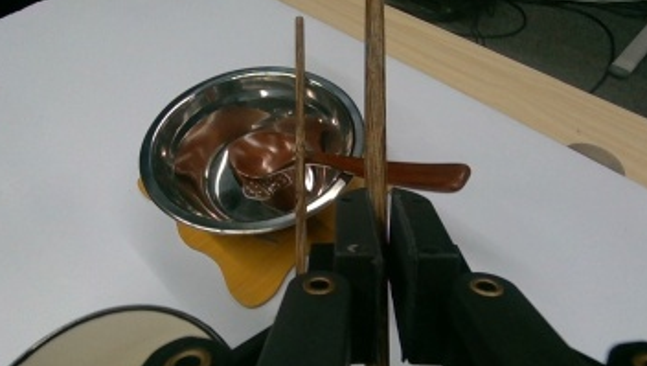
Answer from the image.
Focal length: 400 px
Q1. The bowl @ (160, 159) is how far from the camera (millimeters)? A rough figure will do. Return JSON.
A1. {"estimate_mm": 250}

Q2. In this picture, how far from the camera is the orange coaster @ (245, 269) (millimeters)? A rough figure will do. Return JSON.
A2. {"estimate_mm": 248}

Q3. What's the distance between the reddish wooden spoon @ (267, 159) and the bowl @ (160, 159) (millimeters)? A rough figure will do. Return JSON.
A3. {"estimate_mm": 68}

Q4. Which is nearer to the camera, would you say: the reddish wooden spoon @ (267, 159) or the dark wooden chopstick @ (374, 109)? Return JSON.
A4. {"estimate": "dark wooden chopstick"}

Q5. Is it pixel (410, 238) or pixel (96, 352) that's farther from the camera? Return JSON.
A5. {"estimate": "pixel (96, 352)"}

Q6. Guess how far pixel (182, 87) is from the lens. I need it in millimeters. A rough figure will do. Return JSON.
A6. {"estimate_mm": 361}

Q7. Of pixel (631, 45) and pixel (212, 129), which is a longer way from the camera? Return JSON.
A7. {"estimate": "pixel (631, 45)"}

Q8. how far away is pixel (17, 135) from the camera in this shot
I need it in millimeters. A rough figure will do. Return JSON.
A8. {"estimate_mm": 334}

